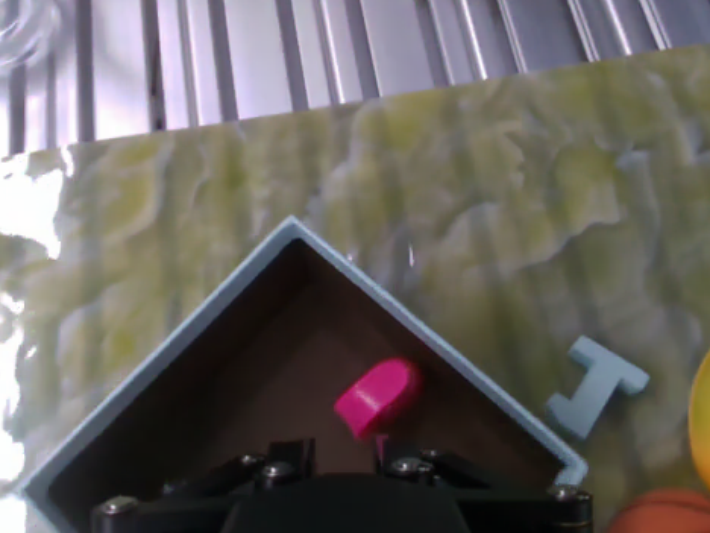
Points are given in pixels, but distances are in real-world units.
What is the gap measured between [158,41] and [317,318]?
19.7 centimetres

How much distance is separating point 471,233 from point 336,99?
108 millimetres

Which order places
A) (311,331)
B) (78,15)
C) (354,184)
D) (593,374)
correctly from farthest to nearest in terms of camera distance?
(78,15) > (354,184) > (311,331) > (593,374)

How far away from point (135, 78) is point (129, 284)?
4.97 inches

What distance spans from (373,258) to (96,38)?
21.7 cm

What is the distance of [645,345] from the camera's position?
1.045 ft

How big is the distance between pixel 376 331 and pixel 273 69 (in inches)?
6.55

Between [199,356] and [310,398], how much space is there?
0.192 ft

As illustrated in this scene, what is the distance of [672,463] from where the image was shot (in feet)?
0.988

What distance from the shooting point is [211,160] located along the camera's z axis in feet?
1.207

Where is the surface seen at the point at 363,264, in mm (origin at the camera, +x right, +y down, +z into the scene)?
(4, -1, 342)

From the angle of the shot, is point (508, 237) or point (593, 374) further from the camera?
point (508, 237)

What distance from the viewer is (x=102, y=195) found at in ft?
1.198

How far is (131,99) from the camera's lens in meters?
0.388

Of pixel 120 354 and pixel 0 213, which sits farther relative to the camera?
pixel 0 213

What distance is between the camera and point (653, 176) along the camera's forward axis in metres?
0.347

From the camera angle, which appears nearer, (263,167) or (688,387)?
(688,387)

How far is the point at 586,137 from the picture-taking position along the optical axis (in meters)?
0.357

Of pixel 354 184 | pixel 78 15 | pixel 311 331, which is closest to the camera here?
pixel 311 331

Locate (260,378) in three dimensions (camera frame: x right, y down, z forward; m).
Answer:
(-0.045, 0.053, 0.325)

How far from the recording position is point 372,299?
0.285m

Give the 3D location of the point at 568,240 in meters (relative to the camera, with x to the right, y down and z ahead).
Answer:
(0.105, -0.013, 0.338)

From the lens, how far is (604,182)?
0.347m
